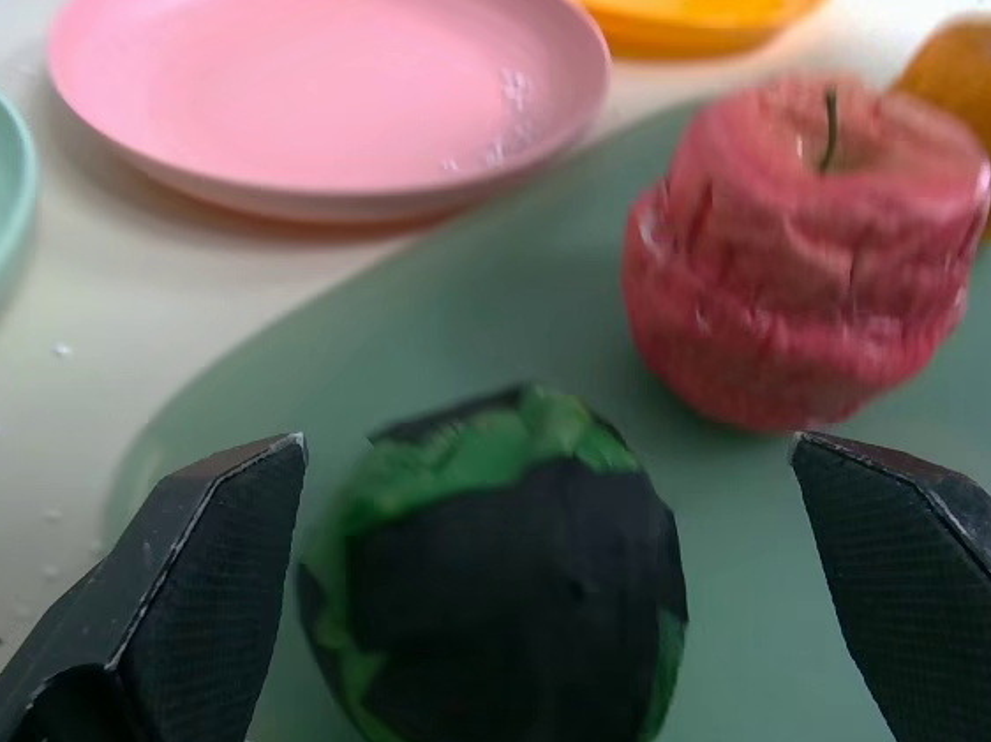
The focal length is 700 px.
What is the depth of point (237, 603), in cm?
7.7
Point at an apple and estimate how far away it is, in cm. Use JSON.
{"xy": [801, 245], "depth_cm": 12.9}
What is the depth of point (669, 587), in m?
0.099
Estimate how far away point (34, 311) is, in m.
0.187
